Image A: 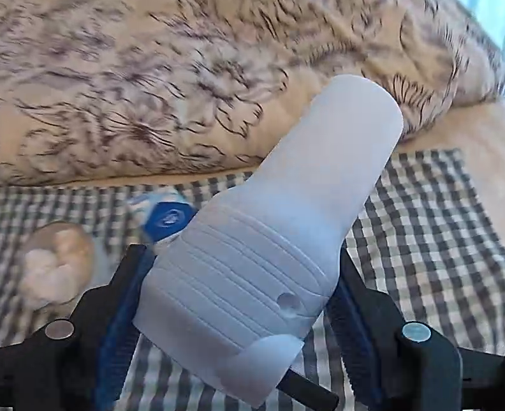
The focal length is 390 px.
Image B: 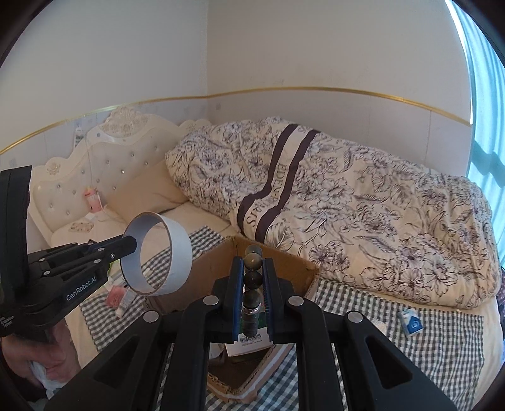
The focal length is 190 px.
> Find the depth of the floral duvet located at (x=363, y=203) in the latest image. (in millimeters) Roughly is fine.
Approx. 610 millimetres.
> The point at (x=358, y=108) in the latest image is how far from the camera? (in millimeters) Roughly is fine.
Approx. 915 millimetres.
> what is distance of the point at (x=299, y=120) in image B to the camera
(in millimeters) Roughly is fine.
Approx. 1165 millimetres.
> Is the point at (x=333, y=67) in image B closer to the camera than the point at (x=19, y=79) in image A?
No.
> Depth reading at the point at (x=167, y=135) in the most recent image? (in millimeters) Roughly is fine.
Approx. 1234 millimetres.
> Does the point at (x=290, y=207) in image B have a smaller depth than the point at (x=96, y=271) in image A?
No.
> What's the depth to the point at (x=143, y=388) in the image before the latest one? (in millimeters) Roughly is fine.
Approx. 267 millimetres.
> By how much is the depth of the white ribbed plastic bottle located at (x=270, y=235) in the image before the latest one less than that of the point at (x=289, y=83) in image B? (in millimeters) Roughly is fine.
1007 millimetres.
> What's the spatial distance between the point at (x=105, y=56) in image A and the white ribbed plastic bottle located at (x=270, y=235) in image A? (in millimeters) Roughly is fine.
Approx. 471 millimetres.
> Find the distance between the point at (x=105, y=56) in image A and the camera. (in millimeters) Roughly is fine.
Approx. 467 millimetres.
